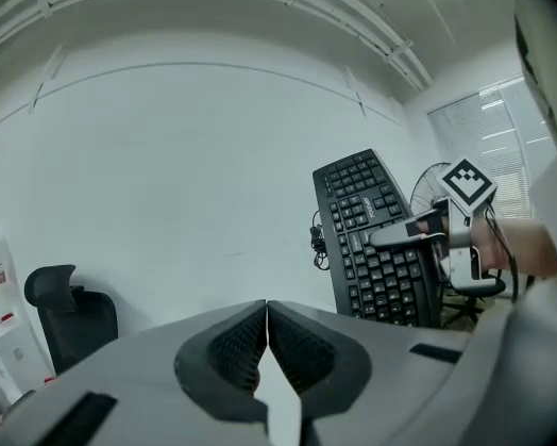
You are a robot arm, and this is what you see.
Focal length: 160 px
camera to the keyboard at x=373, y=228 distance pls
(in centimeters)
24.7 centimeters, roughly.
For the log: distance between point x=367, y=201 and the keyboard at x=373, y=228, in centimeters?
Just about 4.9 centimeters.
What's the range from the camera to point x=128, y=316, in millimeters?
Maybe 463 millimeters.
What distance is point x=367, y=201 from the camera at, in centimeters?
The camera is 26.3 centimeters from point x=367, y=201.
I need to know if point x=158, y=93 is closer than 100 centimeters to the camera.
Yes.
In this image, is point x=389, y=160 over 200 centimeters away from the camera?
No.
